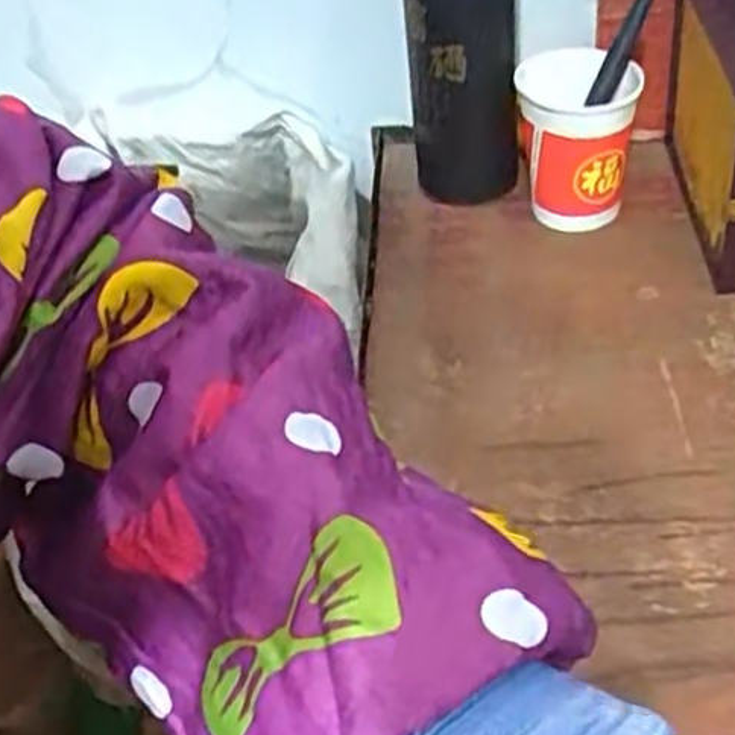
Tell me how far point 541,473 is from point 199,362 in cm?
21.7

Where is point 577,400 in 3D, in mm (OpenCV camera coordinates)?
(102, 16, 476)

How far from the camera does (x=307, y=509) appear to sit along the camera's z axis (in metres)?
0.24

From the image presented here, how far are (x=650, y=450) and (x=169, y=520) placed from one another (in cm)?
25.5

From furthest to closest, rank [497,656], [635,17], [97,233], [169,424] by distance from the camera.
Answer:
[635,17], [97,233], [169,424], [497,656]

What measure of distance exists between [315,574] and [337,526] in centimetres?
1.3

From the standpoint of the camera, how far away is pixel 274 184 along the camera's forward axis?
67.0 cm

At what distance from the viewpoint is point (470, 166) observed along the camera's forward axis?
23.77 inches

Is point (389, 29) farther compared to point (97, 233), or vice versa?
point (389, 29)

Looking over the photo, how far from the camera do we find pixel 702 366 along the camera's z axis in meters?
0.49

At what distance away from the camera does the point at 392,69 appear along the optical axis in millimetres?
613

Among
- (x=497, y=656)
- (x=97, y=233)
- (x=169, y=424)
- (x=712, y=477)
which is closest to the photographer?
(x=497, y=656)

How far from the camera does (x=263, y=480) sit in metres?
0.25

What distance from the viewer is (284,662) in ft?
0.77

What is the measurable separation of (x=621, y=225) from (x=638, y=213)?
0.91 inches

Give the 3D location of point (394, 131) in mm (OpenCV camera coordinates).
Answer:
(18, -156, 662)

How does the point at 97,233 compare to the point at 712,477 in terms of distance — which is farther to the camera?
the point at 712,477

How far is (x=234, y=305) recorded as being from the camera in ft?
0.96

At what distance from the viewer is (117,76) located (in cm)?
65.6

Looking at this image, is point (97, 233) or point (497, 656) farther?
point (97, 233)

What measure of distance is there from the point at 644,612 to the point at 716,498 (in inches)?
2.71

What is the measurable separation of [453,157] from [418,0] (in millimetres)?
95

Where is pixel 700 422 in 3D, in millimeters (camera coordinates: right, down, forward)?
(156, 26, 458)
